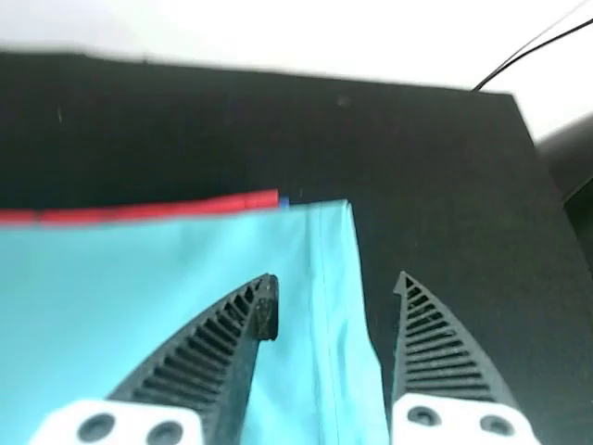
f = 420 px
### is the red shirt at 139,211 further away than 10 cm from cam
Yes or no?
yes

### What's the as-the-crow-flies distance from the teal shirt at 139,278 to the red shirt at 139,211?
4.3 cm

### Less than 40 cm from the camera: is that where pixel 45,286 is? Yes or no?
yes

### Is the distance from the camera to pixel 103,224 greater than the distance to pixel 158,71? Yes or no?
no

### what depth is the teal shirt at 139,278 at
24.6 cm

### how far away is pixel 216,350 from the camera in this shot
9.9 cm

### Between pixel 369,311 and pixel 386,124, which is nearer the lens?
pixel 369,311

